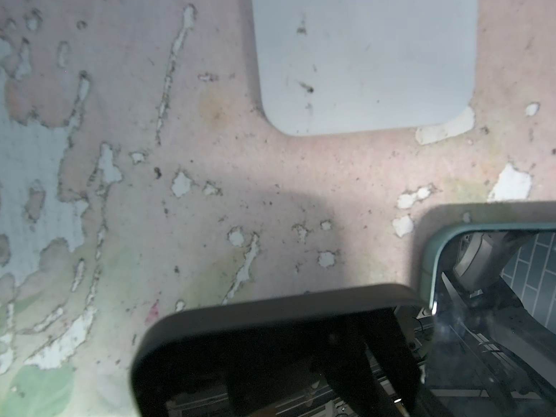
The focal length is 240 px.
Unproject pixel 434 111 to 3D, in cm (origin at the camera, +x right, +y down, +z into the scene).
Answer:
(5.1, -2.9, 7.7)

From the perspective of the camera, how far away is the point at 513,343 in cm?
8.3

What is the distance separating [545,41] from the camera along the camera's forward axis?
0.080 meters

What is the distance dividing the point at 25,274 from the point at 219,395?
0.081 metres

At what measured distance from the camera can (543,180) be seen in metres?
0.084

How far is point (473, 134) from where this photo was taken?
0.272 ft

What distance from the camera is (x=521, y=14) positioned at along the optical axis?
79 millimetres

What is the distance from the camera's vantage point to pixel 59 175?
88 mm

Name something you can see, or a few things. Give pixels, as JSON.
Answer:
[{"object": "black phone", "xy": [257, 330]}]

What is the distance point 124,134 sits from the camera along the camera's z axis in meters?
0.086

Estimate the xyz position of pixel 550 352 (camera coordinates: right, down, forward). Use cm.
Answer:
(10.8, 5.3, 8.3)

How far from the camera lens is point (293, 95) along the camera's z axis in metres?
0.076

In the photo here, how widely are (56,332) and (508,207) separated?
17.6 centimetres

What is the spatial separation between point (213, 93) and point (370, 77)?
0.050 m

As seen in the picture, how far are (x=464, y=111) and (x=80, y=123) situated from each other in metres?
0.129
